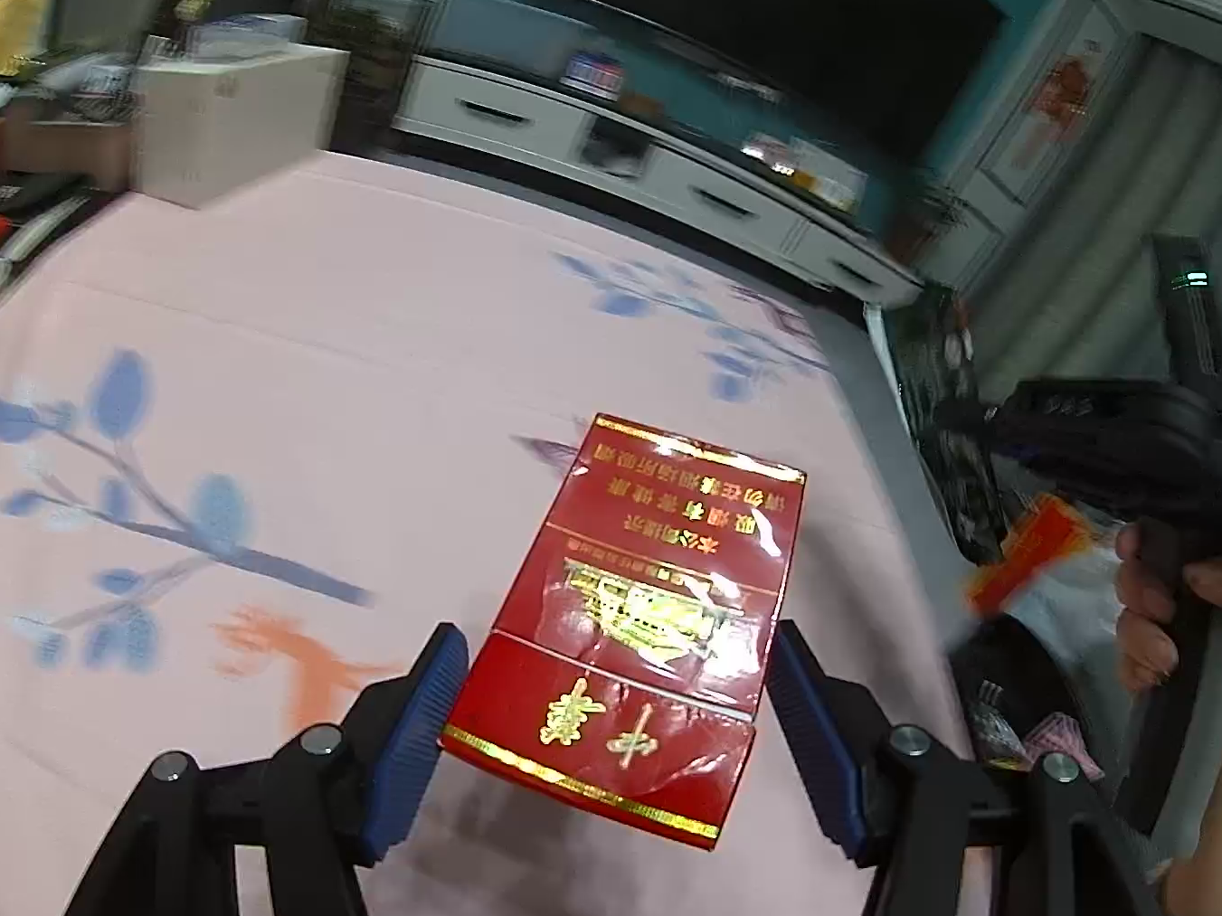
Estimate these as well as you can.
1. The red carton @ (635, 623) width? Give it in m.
Something like 0.06 meters.
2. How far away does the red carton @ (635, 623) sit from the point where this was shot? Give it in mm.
Approximately 112 millimeters.
